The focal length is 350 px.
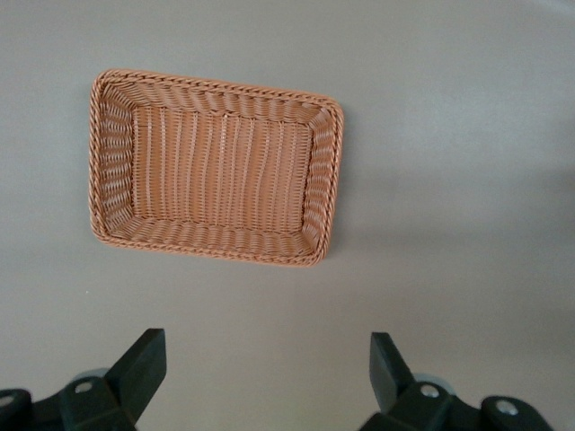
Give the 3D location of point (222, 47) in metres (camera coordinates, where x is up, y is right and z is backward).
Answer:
(0.256, -0.101, -0.514)

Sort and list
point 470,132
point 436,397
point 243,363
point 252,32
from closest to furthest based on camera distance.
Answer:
point 436,397 → point 252,32 → point 470,132 → point 243,363

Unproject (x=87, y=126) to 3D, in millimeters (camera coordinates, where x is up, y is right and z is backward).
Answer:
(142, -310, -527)

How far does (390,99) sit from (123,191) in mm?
435

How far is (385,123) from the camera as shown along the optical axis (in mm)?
543

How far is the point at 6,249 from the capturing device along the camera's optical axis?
55.6cm

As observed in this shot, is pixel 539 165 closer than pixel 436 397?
No

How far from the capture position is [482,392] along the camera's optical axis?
2.084 ft

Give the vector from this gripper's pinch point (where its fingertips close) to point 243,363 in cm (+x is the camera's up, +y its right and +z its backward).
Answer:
(-19.0, -7.1, -44.3)

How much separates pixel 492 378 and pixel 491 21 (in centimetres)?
60.4

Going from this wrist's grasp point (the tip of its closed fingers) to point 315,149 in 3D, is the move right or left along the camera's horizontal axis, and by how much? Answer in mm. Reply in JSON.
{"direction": "right", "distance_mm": 49}

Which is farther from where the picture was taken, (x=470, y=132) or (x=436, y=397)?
(x=470, y=132)

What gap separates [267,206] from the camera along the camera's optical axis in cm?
55.6

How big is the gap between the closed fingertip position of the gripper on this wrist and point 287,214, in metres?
0.401

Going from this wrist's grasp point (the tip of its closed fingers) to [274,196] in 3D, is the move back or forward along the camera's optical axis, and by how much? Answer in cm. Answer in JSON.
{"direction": "forward", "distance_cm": 38.8}

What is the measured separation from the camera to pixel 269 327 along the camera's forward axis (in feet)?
1.959

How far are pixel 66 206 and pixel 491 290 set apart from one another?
72.0 centimetres

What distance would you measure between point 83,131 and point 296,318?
453 millimetres

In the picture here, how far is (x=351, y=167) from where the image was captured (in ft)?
1.814

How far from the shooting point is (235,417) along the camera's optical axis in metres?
0.626

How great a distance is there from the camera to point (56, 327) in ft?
1.912

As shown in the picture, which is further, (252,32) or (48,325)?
(48,325)

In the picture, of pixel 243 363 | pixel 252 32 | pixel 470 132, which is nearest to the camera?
pixel 252 32

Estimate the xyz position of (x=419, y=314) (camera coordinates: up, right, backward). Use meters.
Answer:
(-0.166, 0.224, -0.603)

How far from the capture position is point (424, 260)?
58.5 centimetres

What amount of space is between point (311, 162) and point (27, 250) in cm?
47.8

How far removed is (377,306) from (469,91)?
1.239 ft
